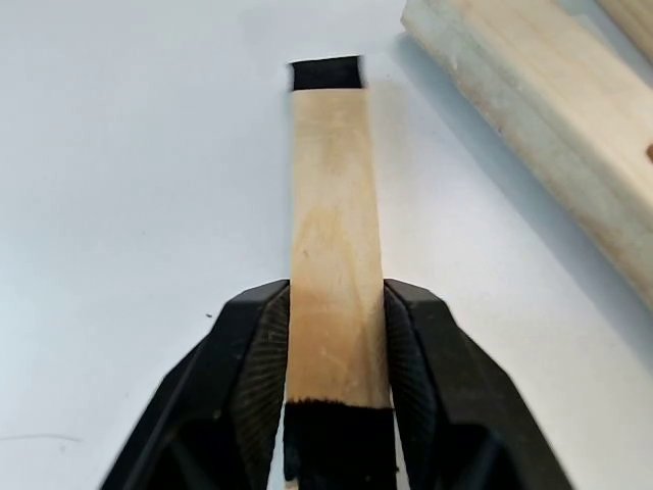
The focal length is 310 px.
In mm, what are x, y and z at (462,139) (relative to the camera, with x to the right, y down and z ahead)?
(50, -50, 120)

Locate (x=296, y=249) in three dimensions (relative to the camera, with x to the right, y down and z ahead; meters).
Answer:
(-0.011, -0.006, 0.096)

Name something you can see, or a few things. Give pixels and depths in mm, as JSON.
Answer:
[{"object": "short crossbar", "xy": [332, 234], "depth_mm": 97}]

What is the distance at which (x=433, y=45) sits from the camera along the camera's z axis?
0.123 metres

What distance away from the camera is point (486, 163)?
0.383ft

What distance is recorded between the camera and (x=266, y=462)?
6.6 cm

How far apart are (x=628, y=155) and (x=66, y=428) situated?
0.186 meters

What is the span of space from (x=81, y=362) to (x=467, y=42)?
0.172 m

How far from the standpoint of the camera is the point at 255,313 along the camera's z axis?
6.9 centimetres

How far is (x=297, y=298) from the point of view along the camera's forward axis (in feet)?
0.295

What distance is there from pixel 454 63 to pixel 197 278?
0.410 ft

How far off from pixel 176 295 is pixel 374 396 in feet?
0.246

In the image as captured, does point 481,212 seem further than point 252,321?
Yes

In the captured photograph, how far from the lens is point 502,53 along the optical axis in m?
0.104

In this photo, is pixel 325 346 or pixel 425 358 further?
pixel 325 346

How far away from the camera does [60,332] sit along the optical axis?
0.104m

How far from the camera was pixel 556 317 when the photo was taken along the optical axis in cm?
9.8

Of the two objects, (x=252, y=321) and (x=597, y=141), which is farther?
(x=597, y=141)
